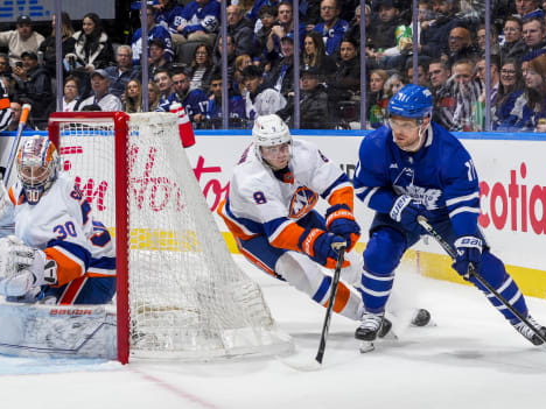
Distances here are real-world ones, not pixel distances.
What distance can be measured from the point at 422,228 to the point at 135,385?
1612 millimetres

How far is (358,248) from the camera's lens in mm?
12634

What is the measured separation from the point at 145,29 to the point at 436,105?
333 cm

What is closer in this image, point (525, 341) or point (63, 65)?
point (525, 341)

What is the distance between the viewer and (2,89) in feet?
48.7

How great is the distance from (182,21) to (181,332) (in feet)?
24.4

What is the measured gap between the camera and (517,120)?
10837 mm

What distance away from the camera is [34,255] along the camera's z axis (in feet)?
23.2

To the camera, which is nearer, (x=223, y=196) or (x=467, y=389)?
(x=467, y=389)

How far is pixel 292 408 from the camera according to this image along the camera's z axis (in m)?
6.05

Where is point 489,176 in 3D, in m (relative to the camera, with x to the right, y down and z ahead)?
(1.11, -0.14, 10.70)

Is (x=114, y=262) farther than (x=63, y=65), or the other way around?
(x=63, y=65)

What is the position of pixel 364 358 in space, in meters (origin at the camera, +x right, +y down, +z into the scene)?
(0.33, 0.55, 7.47)

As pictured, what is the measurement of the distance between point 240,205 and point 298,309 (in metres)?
1.66

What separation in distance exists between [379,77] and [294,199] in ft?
15.8

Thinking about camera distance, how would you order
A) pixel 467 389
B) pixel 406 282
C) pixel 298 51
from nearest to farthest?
pixel 467 389 → pixel 406 282 → pixel 298 51

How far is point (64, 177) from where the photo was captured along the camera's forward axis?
24.7 feet

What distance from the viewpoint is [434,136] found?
749cm

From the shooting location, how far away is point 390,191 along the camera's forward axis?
7705mm

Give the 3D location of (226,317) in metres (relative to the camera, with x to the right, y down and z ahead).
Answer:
(-0.16, 0.40, 7.46)

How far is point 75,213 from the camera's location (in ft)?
24.5

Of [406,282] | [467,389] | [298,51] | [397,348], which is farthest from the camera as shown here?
[298,51]

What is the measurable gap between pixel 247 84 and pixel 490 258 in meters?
7.02
